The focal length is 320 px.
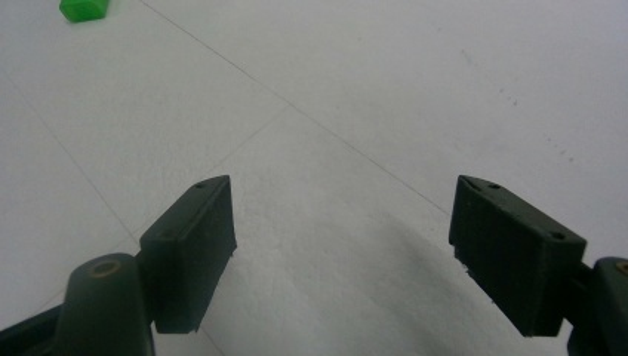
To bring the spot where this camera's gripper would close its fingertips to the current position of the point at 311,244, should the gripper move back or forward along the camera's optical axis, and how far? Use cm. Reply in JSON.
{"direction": "forward", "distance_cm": 2.0}

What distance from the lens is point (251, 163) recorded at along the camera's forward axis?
15.3 centimetres

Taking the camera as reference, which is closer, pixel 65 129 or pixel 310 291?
pixel 310 291

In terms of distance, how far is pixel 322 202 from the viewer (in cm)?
14.1

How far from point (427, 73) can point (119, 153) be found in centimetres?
16.5

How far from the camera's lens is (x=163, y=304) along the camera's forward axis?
0.222 feet

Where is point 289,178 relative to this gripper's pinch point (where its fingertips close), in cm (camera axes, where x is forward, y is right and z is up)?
(3.5, -2.0, 0.6)

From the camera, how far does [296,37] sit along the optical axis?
0.19 metres

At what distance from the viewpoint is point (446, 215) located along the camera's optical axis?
136 mm

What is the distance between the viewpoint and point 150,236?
66mm

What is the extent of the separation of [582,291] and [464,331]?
0.200 feet

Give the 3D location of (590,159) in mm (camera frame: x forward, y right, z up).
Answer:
(146, 126, 8)

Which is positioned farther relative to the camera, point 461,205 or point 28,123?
point 28,123

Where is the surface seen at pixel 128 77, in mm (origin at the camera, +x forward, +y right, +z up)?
(184, -107, 57)

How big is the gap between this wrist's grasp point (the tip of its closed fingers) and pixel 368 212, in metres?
0.03

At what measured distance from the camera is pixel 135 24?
20.8 cm

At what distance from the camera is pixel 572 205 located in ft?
0.45

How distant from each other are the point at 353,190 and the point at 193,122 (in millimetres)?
90

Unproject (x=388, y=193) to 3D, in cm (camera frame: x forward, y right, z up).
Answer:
(14.2, 3.3, -0.7)

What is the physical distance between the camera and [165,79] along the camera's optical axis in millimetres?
182

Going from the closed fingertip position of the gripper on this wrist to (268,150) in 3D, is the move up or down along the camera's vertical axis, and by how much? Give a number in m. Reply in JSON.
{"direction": "up", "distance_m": 0.020}

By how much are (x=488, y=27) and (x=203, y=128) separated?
0.17 m

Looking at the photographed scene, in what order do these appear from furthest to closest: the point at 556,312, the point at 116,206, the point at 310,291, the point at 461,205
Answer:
the point at 116,206 > the point at 310,291 > the point at 461,205 > the point at 556,312

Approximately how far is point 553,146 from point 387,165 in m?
0.08

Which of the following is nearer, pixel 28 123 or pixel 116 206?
pixel 116 206

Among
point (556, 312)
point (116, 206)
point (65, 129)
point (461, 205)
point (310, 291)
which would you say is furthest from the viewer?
point (65, 129)

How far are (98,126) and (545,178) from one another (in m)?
0.22
